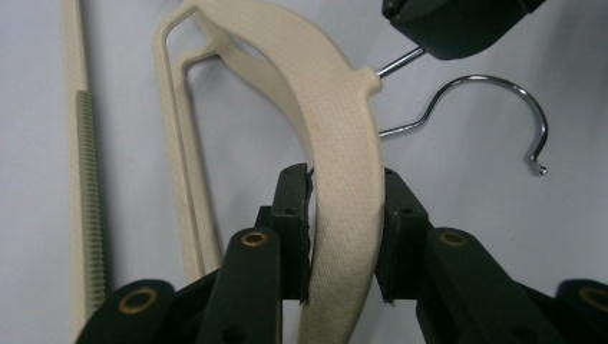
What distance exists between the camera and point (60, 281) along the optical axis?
0.426ft

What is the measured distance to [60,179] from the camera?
0.147 meters

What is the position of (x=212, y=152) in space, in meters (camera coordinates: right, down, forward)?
(-0.042, -0.009, 0.142)

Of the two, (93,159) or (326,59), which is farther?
(93,159)

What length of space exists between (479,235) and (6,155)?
22.2cm

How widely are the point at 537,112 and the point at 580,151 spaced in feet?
0.070

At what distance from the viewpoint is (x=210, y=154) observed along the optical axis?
0.142 meters

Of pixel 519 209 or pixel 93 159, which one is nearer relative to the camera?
pixel 519 209

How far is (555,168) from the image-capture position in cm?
12.1

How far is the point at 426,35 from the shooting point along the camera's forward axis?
0.222ft

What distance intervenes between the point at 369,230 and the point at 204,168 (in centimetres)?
9.1

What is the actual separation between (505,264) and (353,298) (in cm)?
7.2

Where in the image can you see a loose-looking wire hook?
[514, 88]

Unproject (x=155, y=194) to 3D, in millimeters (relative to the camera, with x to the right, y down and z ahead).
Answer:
(-66, 10, 138)

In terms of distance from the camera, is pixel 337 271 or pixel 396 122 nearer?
pixel 337 271

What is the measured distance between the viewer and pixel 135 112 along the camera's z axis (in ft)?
0.509

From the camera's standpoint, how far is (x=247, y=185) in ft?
0.440

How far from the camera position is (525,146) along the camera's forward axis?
12.5cm
